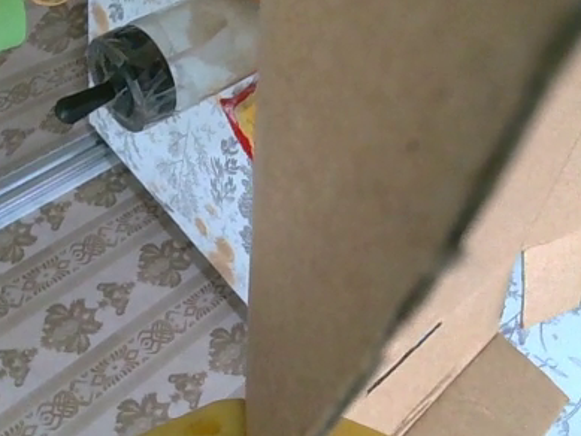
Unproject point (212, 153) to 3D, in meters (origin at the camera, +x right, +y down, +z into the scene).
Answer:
(-0.072, -0.060, 0.535)

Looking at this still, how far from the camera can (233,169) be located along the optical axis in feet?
1.721

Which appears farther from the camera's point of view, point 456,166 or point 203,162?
point 203,162

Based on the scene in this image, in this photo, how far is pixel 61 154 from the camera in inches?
29.01

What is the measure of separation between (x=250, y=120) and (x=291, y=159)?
0.355 m

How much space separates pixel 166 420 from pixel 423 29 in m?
0.670

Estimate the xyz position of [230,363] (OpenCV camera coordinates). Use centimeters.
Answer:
(-7.2, 17.5, 70.2)

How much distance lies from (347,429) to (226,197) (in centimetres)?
49.0

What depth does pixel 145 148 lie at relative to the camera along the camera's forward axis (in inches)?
24.98

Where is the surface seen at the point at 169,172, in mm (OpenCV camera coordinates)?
(-131, -49, 623)

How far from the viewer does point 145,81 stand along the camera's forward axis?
1.092 feet

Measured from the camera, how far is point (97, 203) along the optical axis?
0.753 m

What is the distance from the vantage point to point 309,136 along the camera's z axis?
0.179 ft

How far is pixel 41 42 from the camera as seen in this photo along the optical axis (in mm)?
572

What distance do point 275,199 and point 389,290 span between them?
1.7cm

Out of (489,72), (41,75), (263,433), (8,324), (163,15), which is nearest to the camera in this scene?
(489,72)

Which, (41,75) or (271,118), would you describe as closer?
(271,118)

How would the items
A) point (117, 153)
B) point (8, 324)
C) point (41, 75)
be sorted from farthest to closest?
1. point (117, 153)
2. point (8, 324)
3. point (41, 75)

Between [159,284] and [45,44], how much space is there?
0.313m

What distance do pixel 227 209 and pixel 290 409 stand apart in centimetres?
51.4

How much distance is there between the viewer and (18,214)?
2.327 feet

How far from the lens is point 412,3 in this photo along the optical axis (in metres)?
0.044

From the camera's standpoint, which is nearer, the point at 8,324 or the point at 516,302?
the point at 516,302
